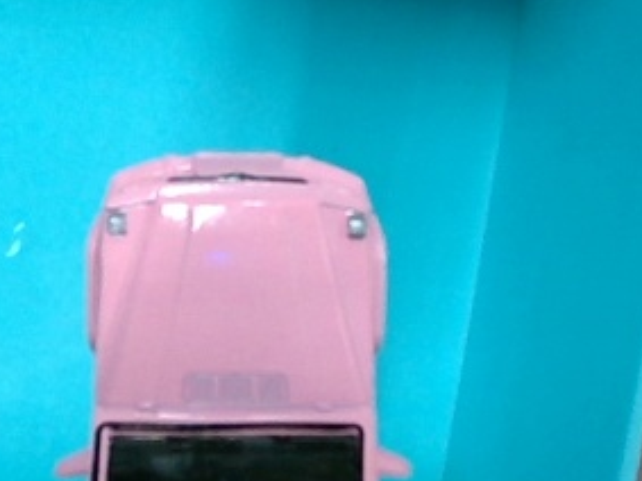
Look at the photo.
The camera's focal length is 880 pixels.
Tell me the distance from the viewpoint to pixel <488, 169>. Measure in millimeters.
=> 303 mm
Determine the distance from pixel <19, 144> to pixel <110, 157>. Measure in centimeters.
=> 2.9 cm
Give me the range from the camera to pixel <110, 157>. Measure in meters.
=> 0.283 m
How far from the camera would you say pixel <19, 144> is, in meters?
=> 0.278 m
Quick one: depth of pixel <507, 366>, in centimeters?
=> 27.9 cm
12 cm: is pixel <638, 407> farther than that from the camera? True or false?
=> true
